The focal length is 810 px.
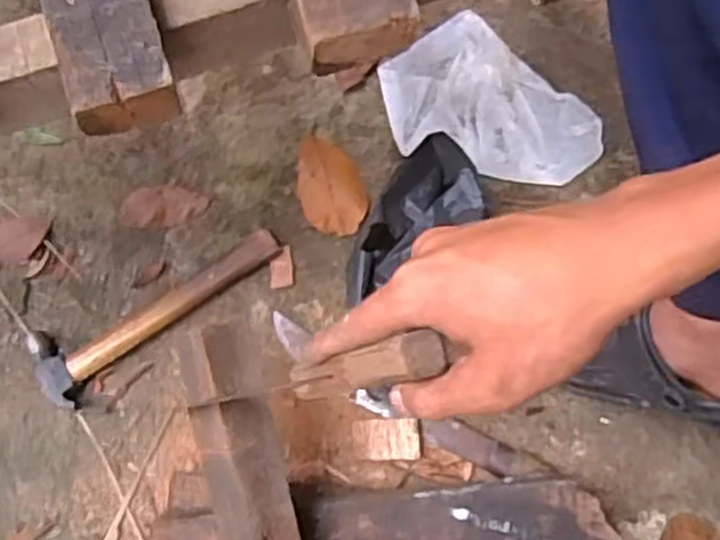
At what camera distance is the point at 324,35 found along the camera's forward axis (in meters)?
0.47

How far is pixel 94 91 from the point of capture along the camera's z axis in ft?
1.48

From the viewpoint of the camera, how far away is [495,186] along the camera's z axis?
0.81m

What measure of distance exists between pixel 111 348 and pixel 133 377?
0.04 meters

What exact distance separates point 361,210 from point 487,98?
173 mm

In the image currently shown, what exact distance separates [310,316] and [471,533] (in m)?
0.25

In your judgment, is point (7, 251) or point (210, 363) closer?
point (210, 363)

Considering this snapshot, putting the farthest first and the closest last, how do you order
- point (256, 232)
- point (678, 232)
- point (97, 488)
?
point (256, 232), point (97, 488), point (678, 232)

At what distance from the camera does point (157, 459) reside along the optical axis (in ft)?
2.33

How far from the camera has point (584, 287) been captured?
0.993ft

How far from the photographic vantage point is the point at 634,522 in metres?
0.72

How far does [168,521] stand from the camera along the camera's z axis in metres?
0.62

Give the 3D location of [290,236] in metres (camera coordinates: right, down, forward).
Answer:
(-0.066, -0.031, 0.778)

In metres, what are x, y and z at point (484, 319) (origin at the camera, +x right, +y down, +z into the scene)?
(0.047, 0.019, 0.312)

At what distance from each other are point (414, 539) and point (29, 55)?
43.8 cm

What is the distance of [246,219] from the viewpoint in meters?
0.79

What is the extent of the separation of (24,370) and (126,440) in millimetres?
115

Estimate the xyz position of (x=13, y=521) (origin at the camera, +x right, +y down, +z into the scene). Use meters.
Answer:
(-0.305, 0.221, 0.691)

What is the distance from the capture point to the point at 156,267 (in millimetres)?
771

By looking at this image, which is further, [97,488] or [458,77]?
[458,77]

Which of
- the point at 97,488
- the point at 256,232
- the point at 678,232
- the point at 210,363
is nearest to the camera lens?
the point at 678,232

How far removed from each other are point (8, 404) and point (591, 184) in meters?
0.59

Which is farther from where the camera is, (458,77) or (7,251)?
(458,77)
